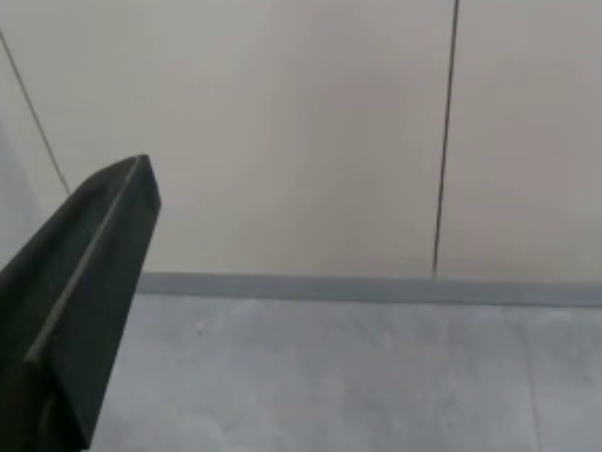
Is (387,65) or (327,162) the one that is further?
(327,162)

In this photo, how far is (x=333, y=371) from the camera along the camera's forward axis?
0.839 meters

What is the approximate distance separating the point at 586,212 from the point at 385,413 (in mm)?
321

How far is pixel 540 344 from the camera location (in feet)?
2.722

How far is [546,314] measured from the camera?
0.858 m

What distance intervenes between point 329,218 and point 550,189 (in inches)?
9.09

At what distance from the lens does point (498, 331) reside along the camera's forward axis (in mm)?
850

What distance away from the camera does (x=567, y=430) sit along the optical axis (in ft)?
2.453

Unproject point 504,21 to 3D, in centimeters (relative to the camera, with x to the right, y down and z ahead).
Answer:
(16.7, -16.6, 53.8)

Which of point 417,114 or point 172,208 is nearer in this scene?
point 417,114

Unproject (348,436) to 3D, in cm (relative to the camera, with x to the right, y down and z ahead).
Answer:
(5.6, 23.7, 77.6)

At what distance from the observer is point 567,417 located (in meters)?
0.757

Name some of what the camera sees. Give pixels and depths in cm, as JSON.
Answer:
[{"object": "floor", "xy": [385, 407], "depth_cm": 79.6}, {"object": "double doors", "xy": [448, 30], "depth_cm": 55.1}]

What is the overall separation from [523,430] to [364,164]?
357 millimetres

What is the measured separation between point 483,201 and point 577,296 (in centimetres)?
25.0

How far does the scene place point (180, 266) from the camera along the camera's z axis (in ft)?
2.653

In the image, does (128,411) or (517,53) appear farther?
(128,411)

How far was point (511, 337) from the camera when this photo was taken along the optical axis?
84.3 centimetres
